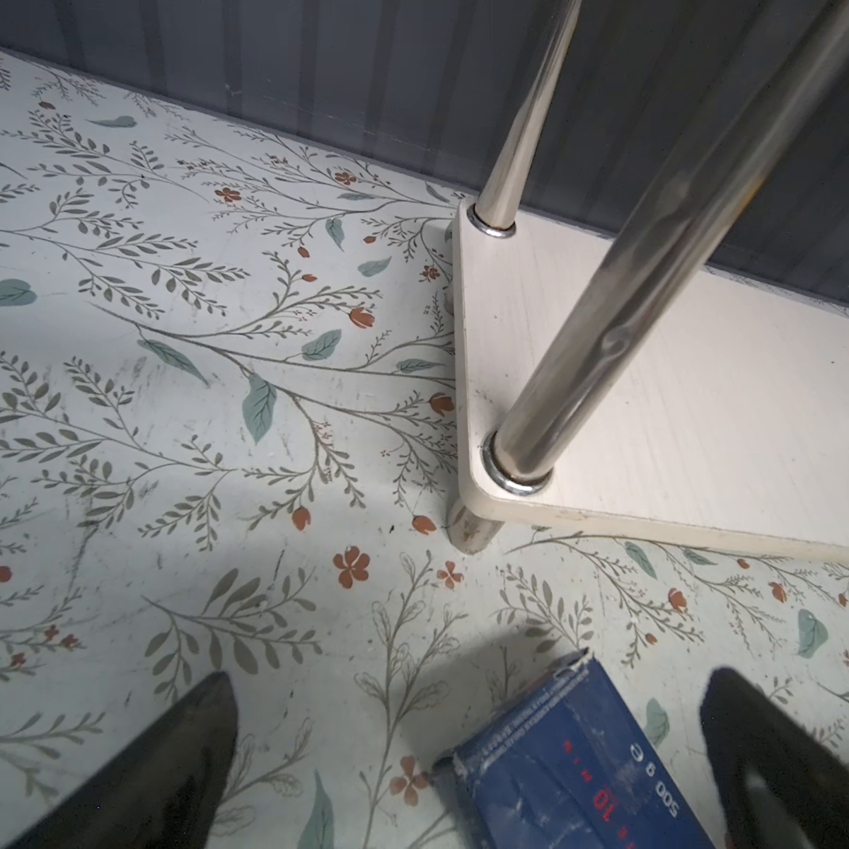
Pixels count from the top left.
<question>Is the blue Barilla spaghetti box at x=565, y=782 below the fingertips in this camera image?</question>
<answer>Yes</answer>
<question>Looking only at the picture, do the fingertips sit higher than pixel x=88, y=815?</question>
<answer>Yes</answer>
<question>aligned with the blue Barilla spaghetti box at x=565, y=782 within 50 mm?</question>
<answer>No</answer>
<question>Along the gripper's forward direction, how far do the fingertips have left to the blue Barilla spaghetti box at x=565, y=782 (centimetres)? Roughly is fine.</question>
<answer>3 cm</answer>
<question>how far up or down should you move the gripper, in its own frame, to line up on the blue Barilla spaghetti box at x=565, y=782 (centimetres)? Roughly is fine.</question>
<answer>8 cm down</answer>
